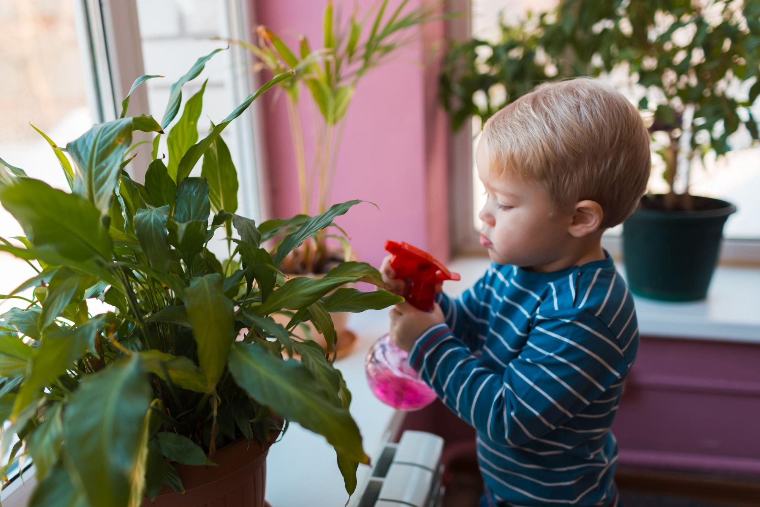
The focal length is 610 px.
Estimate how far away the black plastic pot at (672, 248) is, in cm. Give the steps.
Edges: (622, 246), (721, 246)
Physical span ~ 24.5 cm
Span in pixels = 721 - 622 = 99 px
Distance = focal length * physical span / span in pixels = 610 * 24.5 / 99 = 151.0 cm
